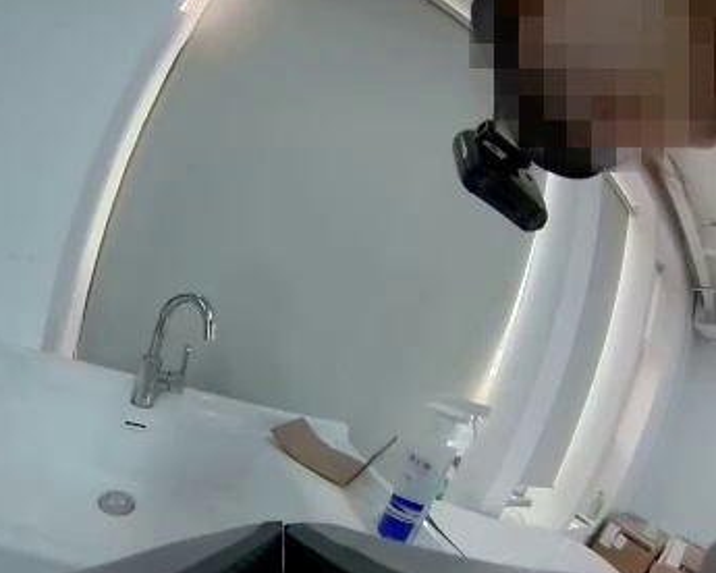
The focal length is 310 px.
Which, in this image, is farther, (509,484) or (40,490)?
(509,484)

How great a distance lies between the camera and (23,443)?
24.9 centimetres

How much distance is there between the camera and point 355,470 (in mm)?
574

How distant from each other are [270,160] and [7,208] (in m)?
0.695

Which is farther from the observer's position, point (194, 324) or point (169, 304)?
point (194, 324)

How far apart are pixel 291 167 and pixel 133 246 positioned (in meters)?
0.507

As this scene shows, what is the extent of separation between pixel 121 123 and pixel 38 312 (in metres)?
0.497

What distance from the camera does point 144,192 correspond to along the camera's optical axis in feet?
2.431

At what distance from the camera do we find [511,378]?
135.0 cm

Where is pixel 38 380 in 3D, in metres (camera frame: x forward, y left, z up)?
(0.400, 0.625, -0.148)

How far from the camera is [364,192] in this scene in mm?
1062

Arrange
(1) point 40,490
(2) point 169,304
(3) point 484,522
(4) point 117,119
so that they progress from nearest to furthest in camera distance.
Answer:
(1) point 40,490 < (2) point 169,304 < (4) point 117,119 < (3) point 484,522

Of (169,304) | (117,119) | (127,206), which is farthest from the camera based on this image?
(127,206)

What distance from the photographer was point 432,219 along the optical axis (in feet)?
3.942

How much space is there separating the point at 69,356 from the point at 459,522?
1.277m

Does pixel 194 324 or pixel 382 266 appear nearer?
pixel 194 324

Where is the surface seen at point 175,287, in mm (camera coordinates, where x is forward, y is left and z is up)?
(768, 487, 18)

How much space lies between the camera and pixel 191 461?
0.453 m

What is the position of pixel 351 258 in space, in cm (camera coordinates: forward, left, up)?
(103.6, 1.9, 9.0)

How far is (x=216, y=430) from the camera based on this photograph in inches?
21.68

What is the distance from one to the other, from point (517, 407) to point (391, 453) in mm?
597

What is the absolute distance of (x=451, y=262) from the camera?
4.089 ft

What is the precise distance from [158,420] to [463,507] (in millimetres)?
1349
